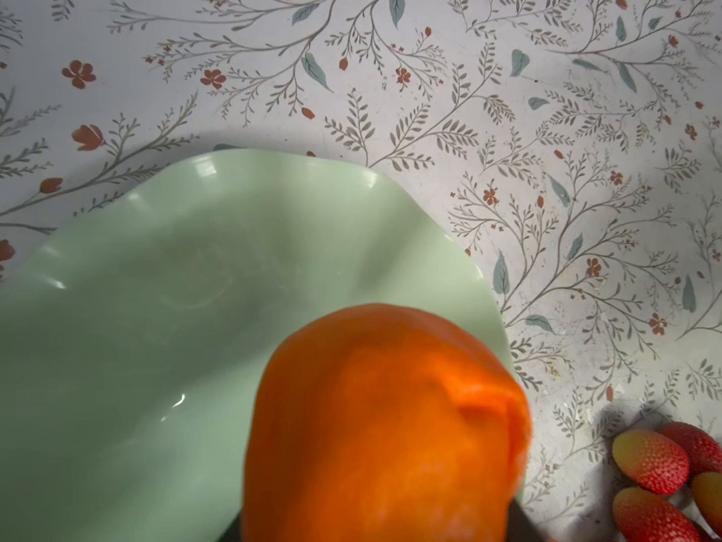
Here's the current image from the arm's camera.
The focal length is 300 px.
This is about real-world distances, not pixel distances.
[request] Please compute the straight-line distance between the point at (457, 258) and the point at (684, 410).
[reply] 10.2 inches
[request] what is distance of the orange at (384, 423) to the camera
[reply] 2.1 inches
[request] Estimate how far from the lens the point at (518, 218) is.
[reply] 9.4 inches
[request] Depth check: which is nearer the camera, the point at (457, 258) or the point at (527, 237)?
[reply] the point at (457, 258)
